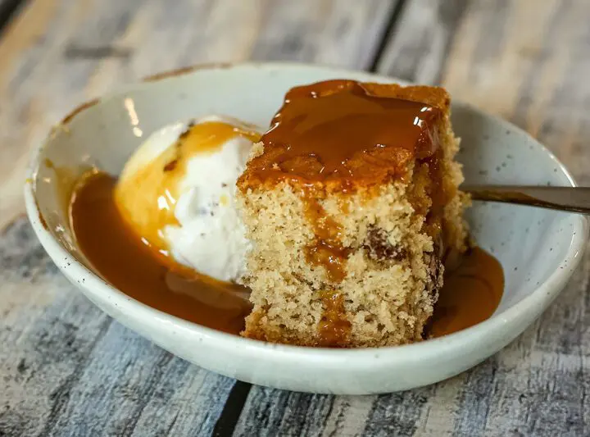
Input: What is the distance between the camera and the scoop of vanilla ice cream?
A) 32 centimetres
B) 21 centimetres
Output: A)
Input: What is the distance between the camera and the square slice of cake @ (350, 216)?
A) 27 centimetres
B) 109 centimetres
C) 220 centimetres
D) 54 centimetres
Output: A)
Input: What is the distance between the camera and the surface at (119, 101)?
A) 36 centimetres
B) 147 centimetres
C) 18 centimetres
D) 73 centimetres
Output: A)
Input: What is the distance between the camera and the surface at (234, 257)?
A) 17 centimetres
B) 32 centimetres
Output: B)
